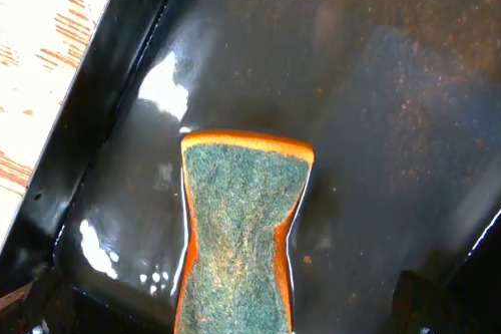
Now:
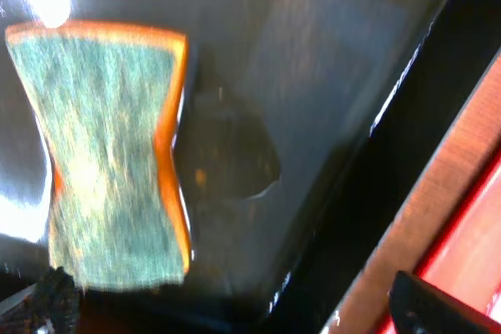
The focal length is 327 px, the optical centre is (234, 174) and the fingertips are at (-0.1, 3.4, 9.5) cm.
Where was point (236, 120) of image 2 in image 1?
[346, 216]
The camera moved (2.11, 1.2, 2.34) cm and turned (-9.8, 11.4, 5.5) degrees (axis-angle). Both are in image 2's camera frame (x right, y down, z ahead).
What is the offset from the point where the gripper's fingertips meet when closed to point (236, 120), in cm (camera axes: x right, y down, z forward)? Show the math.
In image 1: (346, 216)
Lens distortion: small
Corrected for the turn = (346, 216) rotated by (9.8, -11.4, -5.5) degrees = (277, 152)
Shift in x = 277 − 236 = 41 px
Pixels from centre = 277 − 234 = 43 px
Depth = (focal length × move right − pixels from centre × move ahead) / shift = (327 × 2.11 − 43 × 2.34) / 41 = (689.97 − 100.62) / 41 = 589.35 / 41 = 14.4 cm
Right of the camera = (x − centre x) × depth / focal length = (236 − 234) × 14.4 / 327 = 0.1 cm
Down from the camera = (y − centre y) × depth / focal length = (120 − 174) × 14.4 / 327 = -2.4 cm
Offset = (right, down, depth) − fingertips = (0.1, -2.4, 14.4) − (-0.1, 3.4, 9.5) = (0.2, -5.8, 4.9) cm
If I closed now, would that point be between the fingertips? no
